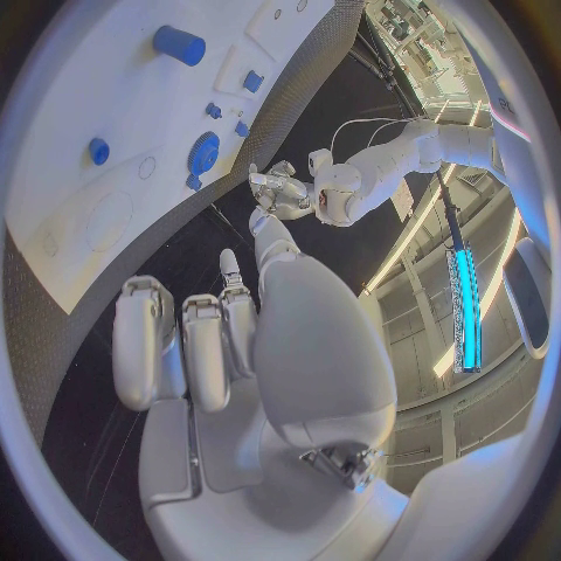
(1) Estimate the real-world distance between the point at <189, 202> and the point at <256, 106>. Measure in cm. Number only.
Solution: 20.6
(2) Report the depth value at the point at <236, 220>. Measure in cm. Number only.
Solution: 91.8
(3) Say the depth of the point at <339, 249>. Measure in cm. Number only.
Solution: 103.7
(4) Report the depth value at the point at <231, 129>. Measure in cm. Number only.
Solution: 22.9
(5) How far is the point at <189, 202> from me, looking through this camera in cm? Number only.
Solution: 27.8
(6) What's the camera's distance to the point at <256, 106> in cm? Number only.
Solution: 23.8
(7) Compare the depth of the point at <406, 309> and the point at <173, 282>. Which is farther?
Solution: point at <406, 309>
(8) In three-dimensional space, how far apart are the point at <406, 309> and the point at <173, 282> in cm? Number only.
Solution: 320.0
